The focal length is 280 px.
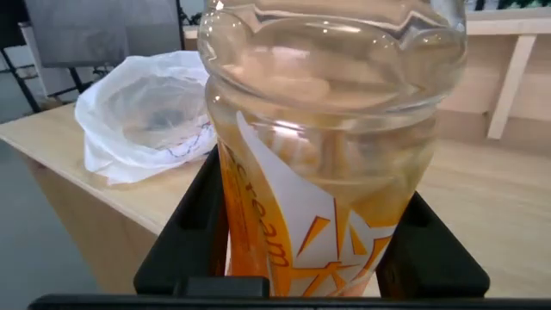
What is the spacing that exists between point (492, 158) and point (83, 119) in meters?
0.669

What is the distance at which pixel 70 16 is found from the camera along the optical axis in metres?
0.840

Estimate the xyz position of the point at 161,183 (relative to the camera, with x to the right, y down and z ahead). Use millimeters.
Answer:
(-182, 47, 457)

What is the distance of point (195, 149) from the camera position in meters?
0.482

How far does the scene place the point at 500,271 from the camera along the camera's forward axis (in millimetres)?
264

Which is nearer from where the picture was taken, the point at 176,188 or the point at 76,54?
the point at 176,188

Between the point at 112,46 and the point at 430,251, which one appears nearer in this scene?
the point at 430,251

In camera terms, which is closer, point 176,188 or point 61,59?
point 176,188

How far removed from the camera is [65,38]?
0.870 m

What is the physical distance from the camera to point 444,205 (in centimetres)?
34.4

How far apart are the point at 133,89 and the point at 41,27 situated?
22.94 inches

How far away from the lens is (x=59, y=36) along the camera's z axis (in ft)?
2.877

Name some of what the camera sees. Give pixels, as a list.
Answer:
- bottle [323,164]

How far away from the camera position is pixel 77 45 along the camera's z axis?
0.864 meters

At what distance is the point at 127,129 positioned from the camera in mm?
605

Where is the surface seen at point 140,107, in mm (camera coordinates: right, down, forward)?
(-298, -106, 631)

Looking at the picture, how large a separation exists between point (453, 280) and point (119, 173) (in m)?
0.498

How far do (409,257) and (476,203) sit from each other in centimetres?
34.2
